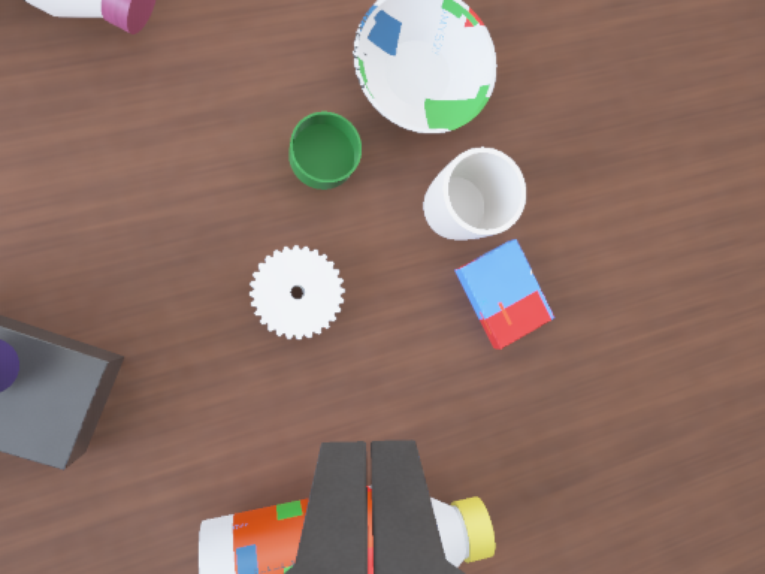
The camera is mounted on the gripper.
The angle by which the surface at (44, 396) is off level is 0 deg.
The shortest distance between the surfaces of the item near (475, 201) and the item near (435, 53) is 1.8 cm.
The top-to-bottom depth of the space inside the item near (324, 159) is 1.6 cm.
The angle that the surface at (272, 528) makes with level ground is 63 deg.
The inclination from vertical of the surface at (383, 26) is 47 deg.
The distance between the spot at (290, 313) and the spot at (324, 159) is 9.0 cm.
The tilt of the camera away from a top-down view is 12 deg.
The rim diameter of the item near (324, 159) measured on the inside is 3.6 cm.
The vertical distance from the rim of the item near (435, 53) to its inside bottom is 1.9 cm.
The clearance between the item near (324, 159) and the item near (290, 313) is 3.5 cm.
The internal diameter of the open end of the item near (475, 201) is 4.0 cm.
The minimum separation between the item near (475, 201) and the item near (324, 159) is 4.2 cm.
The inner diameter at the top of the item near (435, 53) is 7.8 cm.
